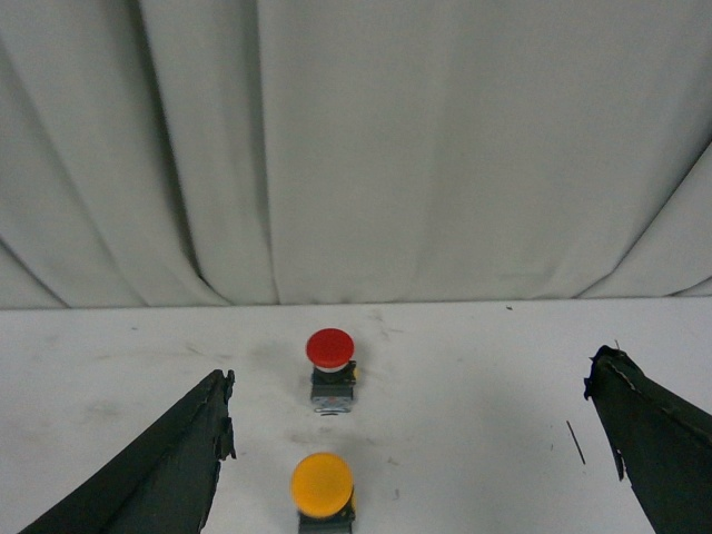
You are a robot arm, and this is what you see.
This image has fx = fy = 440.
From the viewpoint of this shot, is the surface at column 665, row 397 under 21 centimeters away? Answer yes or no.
Yes

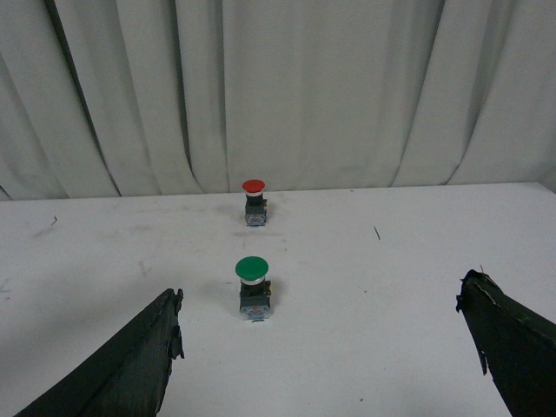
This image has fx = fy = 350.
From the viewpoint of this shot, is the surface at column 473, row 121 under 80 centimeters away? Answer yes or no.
Yes

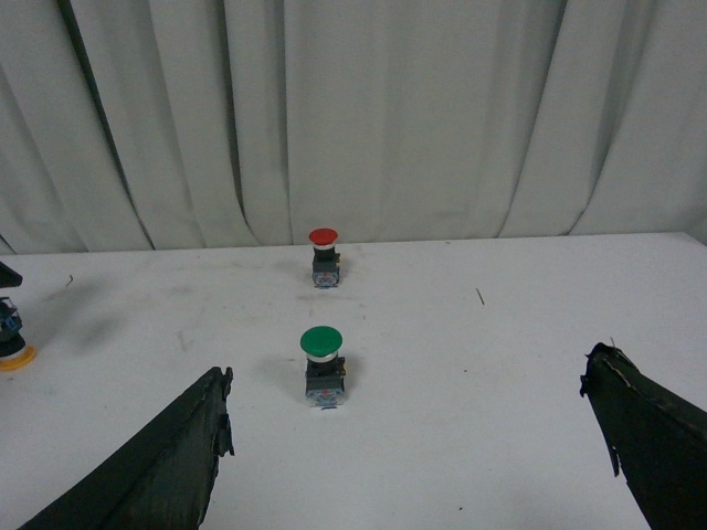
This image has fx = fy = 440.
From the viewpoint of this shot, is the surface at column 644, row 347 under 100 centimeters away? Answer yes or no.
Yes

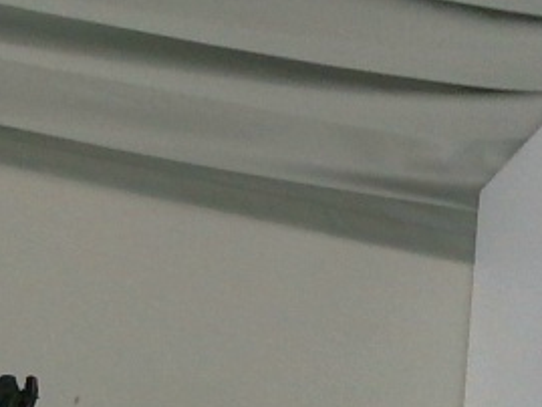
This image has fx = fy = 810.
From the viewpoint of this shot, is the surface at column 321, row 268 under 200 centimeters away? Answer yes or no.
Yes

